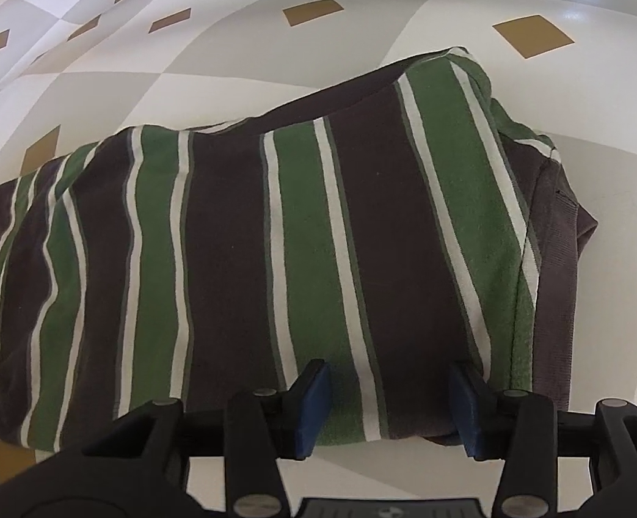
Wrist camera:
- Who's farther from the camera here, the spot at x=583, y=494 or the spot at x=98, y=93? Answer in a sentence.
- The spot at x=98, y=93 sits farther back.
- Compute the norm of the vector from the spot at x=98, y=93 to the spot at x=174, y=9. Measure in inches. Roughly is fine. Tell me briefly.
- 6 inches
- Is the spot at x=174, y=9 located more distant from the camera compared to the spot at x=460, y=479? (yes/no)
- yes
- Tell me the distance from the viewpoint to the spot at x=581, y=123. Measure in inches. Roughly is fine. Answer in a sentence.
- That's 8 inches.
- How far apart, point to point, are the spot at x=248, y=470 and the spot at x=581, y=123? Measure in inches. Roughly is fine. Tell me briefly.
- Somewhere around 9 inches.
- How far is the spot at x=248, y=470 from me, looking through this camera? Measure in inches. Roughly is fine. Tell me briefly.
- Approximately 3 inches.
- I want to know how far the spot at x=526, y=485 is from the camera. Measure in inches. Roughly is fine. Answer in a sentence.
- The spot at x=526, y=485 sits about 2 inches away.
